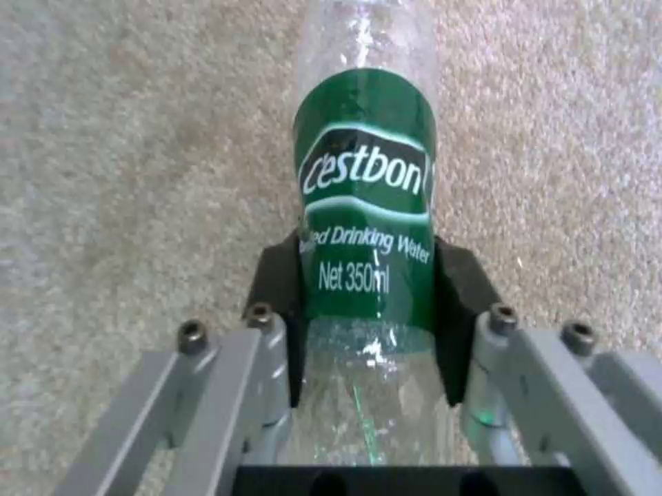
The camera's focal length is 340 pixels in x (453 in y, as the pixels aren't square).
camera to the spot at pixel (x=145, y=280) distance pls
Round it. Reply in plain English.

In this image, the depth of the spot at pixel (x=145, y=280) is roughly 14 centimeters.

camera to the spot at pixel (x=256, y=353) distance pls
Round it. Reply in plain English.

In this image, the depth of the spot at pixel (x=256, y=353) is roughly 7 centimeters.

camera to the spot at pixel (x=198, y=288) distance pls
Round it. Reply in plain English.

In this image, the depth of the spot at pixel (x=198, y=288) is roughly 14 centimeters.

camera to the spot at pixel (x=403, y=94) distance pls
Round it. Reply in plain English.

In this image, the depth of the spot at pixel (x=403, y=94) is roughly 11 centimeters.

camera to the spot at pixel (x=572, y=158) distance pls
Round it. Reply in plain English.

In this image, the depth of the spot at pixel (x=572, y=158) is roughly 18 centimeters.

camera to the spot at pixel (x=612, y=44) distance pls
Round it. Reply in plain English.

In this image, the depth of the spot at pixel (x=612, y=44) is roughly 20 centimeters.

